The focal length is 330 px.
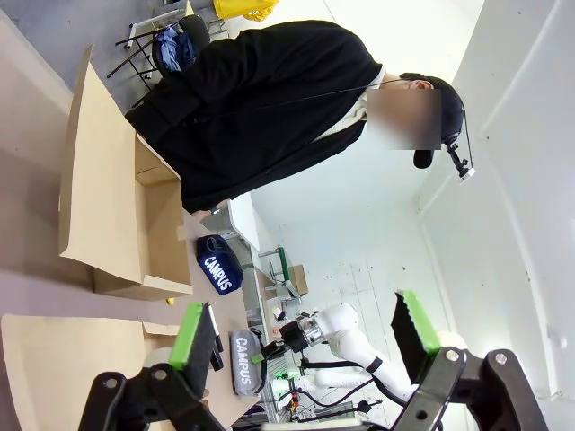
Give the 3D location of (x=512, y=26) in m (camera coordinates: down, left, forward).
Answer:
(-1.220, -1.418, 1.429)

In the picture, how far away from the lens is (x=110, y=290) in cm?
39.5

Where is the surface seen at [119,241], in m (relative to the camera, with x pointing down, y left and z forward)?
(0.025, 0.198, 0.349)

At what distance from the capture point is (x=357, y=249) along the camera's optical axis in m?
3.56

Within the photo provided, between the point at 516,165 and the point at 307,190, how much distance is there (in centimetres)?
214.3

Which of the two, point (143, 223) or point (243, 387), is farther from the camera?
point (243, 387)

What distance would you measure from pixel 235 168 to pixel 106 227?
0.50m

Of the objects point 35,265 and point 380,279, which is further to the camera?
point 380,279

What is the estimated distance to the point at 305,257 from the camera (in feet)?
11.91

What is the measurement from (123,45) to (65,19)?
0.77 m

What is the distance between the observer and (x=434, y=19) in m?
2.13

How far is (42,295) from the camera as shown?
0.969ft

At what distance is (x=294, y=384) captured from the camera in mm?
2140

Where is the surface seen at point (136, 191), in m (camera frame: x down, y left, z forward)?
(-0.056, 0.297, 0.593)

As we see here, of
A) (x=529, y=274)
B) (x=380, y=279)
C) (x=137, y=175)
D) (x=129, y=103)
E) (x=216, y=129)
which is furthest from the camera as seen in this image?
(x=380, y=279)

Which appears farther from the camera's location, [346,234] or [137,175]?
[346,234]

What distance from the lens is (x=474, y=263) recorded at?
8.359ft

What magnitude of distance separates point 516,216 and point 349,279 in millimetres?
1900

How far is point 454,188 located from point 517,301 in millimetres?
1251

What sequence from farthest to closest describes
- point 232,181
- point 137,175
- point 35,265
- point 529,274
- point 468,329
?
point 468,329, point 529,274, point 232,181, point 137,175, point 35,265

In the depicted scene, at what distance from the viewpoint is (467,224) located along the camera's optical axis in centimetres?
263.0

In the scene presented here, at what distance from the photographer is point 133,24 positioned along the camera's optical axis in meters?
2.14

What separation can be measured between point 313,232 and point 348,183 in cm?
70.9
